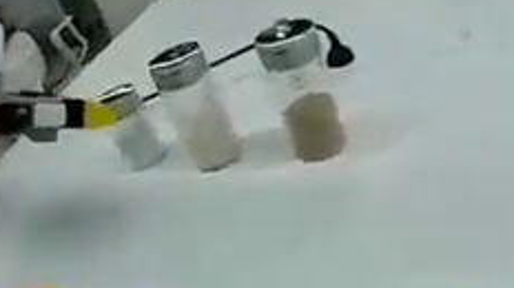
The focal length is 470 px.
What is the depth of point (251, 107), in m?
0.559
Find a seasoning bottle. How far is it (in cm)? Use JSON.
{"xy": [182, 78], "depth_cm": 42.3}
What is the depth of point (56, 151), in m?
0.626
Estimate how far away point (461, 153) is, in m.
0.370
